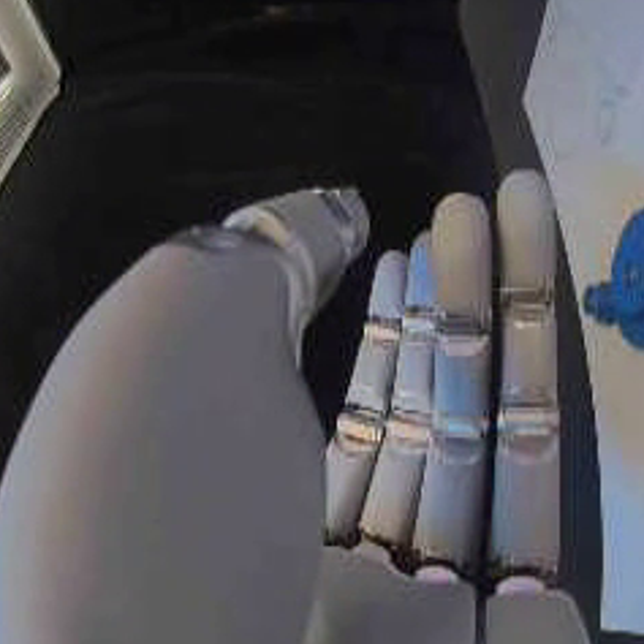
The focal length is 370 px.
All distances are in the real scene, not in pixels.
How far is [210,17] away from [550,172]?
1.168 meters

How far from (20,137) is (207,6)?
845mm

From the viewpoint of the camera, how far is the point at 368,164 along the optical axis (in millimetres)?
818

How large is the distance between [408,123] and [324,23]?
447 millimetres

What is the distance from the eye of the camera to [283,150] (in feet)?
2.820

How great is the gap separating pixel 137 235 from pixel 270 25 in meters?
0.699

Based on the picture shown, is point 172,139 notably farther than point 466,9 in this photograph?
Yes

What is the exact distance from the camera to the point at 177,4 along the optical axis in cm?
100.4

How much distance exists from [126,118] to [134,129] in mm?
74

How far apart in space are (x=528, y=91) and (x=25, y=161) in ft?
4.923

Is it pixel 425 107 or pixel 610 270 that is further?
pixel 425 107

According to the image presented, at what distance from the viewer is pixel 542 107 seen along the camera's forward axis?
28.8cm

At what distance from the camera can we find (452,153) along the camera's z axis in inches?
31.65

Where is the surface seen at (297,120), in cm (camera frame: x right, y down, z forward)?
(-5.6, -40.8, 89.3)

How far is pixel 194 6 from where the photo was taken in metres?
1.010

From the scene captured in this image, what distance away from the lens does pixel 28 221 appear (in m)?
0.920

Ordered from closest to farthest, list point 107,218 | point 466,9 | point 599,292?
point 599,292 → point 466,9 → point 107,218

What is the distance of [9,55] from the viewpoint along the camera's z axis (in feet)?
3.163

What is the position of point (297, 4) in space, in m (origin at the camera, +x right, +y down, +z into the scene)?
(-0.058, -0.787, 0.996)

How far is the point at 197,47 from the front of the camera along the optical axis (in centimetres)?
108.1

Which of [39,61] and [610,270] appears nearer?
[610,270]

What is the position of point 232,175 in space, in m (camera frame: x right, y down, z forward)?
(-0.211, -0.283, 0.849)

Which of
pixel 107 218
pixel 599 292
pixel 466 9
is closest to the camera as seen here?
pixel 599 292
